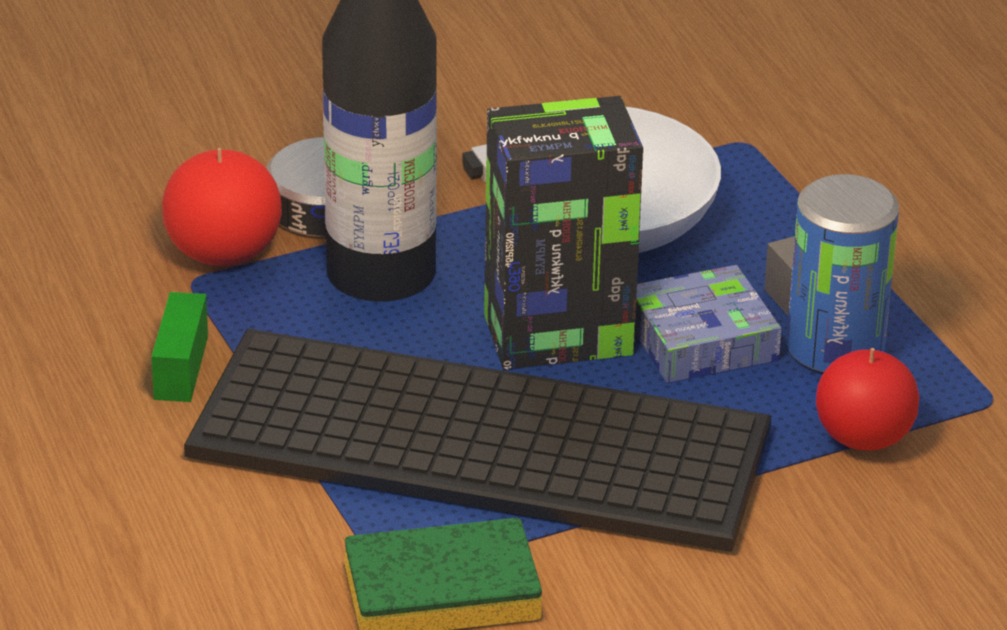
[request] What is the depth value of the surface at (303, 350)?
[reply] It's roughly 2.20 m from the lens.
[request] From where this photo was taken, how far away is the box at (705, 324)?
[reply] 2.20 m or so.
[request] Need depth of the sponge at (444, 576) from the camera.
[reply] Roughly 2.00 m from the viewpoint.
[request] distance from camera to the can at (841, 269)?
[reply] Somewhere near 2.15 m.
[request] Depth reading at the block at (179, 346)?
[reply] 2.16 m.
